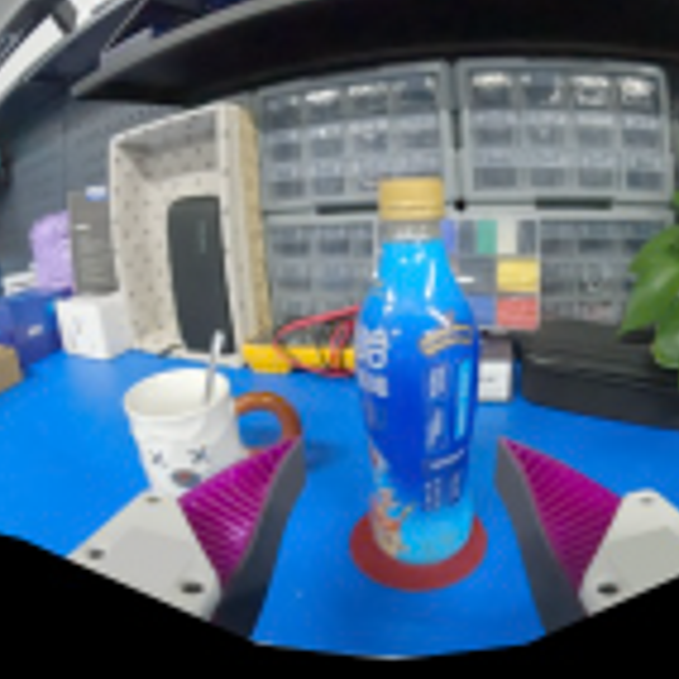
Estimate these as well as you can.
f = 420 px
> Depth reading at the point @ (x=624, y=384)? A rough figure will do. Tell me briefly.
Around 310 millimeters.
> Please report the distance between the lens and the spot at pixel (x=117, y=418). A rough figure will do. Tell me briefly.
The spot at pixel (x=117, y=418) sits about 433 millimeters away.
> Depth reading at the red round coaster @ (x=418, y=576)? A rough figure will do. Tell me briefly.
Around 221 millimeters.
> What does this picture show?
A gripper with two magenta-lined fingers faces a blue bottle on a round red mat, with a white mug, a plant, storage drawers and other items on and around a blue table.
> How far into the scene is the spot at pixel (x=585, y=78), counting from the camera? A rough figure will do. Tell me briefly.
Roughly 359 millimeters.
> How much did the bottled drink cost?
The photo can't tell us that.
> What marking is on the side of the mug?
It has a simple face with X-shaped eyes.
